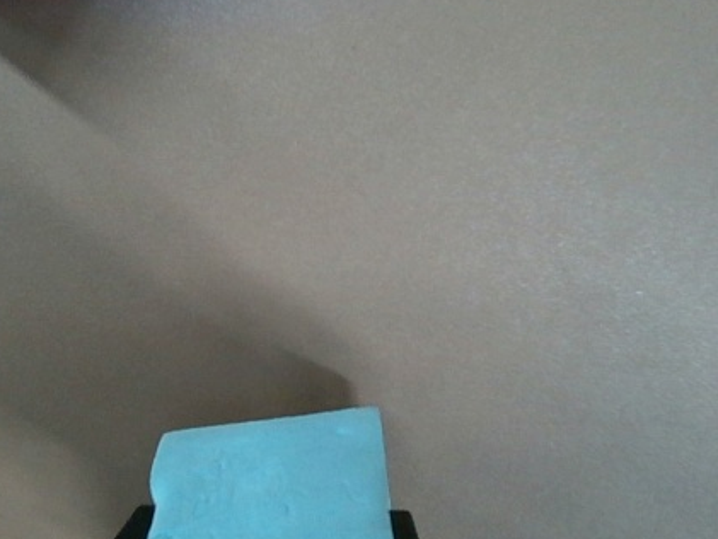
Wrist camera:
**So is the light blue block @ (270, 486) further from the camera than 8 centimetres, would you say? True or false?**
true

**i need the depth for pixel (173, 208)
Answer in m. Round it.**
approximately 0.17 metres

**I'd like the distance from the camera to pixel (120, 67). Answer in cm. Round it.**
approximately 16 centimetres

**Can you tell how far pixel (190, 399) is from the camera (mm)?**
approximately 183 millimetres

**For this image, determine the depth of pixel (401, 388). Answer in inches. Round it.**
approximately 7 inches

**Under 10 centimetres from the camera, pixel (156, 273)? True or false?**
false

